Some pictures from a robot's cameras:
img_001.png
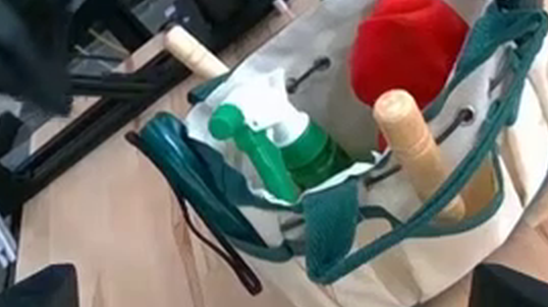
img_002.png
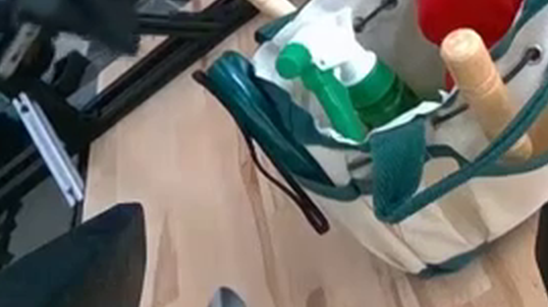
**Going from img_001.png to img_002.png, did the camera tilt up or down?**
down

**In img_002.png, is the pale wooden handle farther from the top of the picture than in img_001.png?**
no

